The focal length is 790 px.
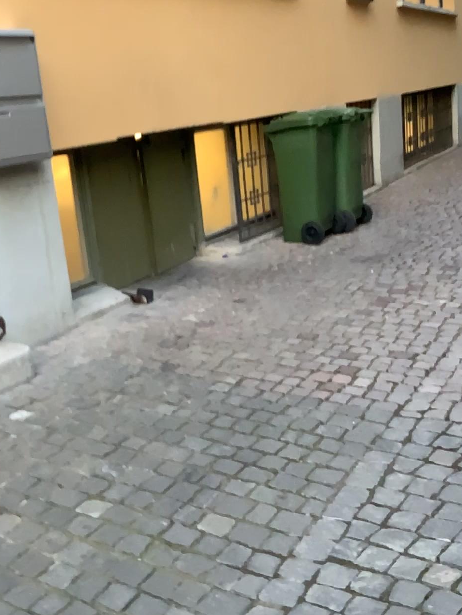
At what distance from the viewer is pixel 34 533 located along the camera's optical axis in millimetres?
2544

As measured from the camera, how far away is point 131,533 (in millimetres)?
2535

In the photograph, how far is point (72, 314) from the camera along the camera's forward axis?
4853 mm

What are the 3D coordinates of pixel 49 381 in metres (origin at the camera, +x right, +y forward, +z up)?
(-0.88, 3.82, -0.36)

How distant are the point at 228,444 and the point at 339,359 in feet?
3.48

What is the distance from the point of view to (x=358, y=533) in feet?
8.13

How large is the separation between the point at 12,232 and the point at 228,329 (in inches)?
51.8

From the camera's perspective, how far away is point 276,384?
3.70 metres

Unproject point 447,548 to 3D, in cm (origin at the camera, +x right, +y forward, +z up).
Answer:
(62, 234, -70)

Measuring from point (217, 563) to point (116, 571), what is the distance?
30 centimetres

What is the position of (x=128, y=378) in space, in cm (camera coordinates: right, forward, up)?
(-50, 385, -34)

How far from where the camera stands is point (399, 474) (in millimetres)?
2822

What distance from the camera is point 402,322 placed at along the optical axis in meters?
4.49

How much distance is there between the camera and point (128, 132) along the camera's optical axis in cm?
489

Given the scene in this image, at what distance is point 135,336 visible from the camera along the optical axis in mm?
4449
